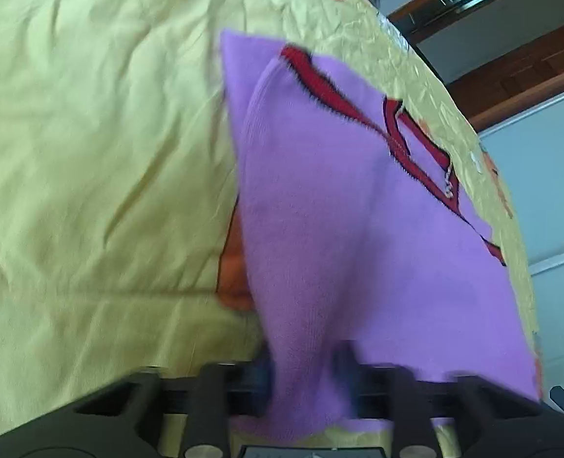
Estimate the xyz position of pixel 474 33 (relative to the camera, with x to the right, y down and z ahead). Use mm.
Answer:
(2075, -2257, 3241)

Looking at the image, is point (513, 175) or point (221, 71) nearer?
point (221, 71)

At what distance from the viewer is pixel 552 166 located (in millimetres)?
1061

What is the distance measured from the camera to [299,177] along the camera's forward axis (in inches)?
7.90

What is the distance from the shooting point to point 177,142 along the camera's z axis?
16.7 centimetres

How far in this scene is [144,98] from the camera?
0.530ft

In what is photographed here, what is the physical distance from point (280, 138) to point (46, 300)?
0.489ft

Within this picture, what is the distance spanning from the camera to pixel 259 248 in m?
0.170

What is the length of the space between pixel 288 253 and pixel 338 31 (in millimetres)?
334

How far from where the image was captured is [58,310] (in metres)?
0.105

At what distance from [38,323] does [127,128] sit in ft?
0.300

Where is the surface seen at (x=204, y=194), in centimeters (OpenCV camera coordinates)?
(-3.6, -1.6, 16.7)

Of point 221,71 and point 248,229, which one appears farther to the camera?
point 221,71

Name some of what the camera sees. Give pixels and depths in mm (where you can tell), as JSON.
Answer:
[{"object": "yellow quilted bedspread", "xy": [73, 132], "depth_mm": 131}, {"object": "small purple knit garment", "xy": [346, 210]}]

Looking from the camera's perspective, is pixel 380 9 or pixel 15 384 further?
pixel 380 9

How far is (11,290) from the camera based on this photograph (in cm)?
9.5

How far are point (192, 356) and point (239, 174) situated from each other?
3.66 inches

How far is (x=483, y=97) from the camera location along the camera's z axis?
2.070 metres
